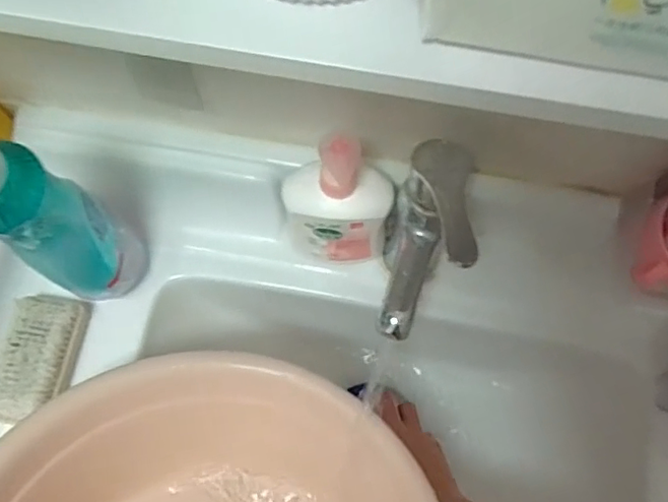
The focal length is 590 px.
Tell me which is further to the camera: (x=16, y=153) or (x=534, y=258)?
(x=534, y=258)

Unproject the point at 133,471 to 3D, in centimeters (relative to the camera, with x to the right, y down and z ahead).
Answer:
(-18.2, 19.9, 53.2)

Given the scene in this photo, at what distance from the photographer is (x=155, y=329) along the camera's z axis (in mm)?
587

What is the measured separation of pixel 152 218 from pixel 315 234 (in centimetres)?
20.0

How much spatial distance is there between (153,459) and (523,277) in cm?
40.8

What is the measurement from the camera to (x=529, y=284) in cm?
61.2

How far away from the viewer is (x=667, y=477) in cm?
54.8

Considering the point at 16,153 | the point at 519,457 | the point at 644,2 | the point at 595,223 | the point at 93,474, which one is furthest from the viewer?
the point at 519,457

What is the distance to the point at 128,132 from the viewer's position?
574mm

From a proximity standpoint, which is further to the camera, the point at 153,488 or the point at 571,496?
the point at 571,496

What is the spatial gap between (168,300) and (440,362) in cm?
31.6

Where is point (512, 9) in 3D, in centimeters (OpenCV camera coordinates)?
(6.7, -9.1, 22.1)

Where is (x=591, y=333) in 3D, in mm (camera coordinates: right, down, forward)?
(255, 82, 580)

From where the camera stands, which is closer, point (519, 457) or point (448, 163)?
point (448, 163)

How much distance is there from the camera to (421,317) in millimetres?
685

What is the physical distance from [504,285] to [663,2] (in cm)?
44.4

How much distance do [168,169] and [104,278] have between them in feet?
0.45

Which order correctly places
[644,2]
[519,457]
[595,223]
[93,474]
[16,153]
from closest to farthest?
[644,2] → [16,153] → [93,474] → [595,223] → [519,457]

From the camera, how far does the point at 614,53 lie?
23.5 cm

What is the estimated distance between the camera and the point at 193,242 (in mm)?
628

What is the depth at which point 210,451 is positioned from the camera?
0.57 m

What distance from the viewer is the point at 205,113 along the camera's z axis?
54.5cm

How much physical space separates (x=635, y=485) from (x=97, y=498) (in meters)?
0.49
